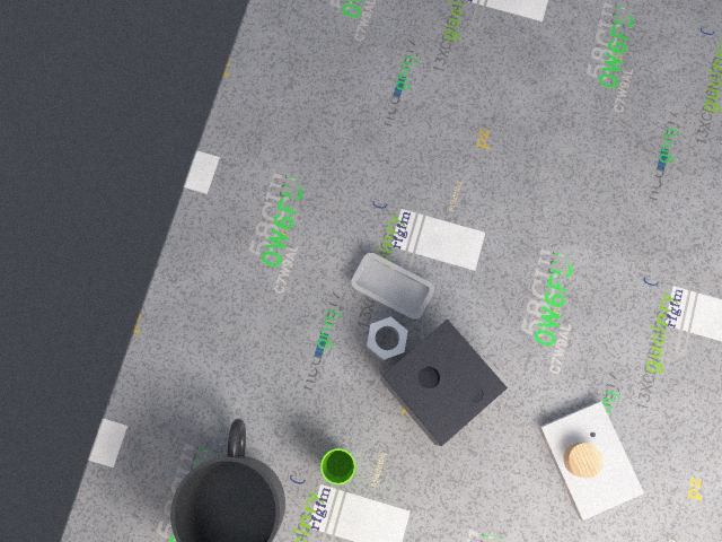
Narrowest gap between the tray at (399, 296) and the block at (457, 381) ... 2.1cm
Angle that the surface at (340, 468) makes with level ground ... 0 deg
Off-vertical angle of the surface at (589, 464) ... 90 deg
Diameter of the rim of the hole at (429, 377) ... 2.1cm
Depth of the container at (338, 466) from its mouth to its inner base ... 5.5cm
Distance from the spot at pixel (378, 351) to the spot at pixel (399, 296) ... 6.5cm
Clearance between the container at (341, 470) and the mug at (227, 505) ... 4.3cm
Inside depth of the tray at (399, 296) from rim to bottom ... 0.8cm
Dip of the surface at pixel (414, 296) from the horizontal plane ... 0 deg
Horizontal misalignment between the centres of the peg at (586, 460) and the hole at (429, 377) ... 17.2cm
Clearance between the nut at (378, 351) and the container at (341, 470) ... 9.7cm
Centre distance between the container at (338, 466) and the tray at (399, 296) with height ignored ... 18.8cm
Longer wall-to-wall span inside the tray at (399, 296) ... 7.1cm
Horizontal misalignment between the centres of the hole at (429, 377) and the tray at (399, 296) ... 10.2cm
